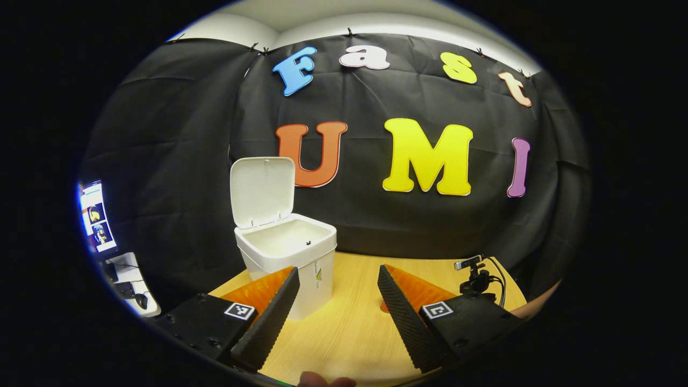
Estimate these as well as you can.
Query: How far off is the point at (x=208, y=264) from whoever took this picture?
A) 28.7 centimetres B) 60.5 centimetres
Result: B
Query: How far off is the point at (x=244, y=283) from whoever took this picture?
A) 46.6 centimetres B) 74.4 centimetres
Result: A
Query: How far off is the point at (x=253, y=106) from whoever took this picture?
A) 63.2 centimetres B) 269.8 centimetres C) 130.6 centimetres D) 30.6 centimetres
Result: A
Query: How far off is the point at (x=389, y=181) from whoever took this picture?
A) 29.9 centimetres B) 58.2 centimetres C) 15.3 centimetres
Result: B
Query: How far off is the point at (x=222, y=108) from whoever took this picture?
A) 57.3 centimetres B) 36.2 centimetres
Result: A
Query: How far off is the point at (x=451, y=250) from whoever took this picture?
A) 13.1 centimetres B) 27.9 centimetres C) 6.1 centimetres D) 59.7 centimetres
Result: D
